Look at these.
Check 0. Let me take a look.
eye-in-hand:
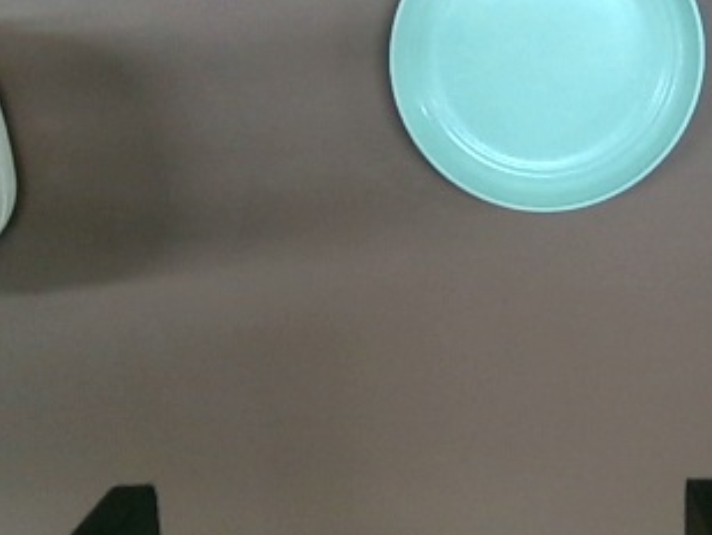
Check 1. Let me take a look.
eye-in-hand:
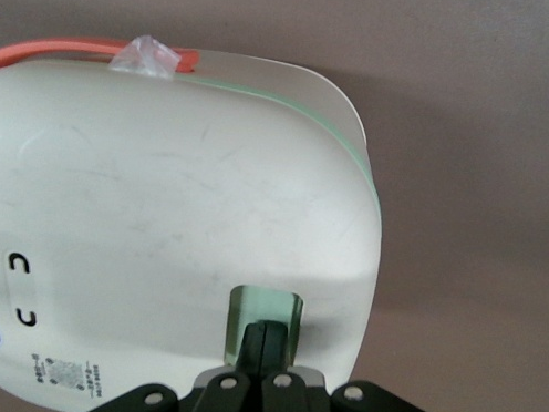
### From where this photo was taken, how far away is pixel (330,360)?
167 mm

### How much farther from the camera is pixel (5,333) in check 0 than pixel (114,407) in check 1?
596 mm

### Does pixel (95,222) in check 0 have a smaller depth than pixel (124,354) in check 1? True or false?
False

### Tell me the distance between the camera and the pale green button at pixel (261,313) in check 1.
153 mm

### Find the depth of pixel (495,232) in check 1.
317 mm

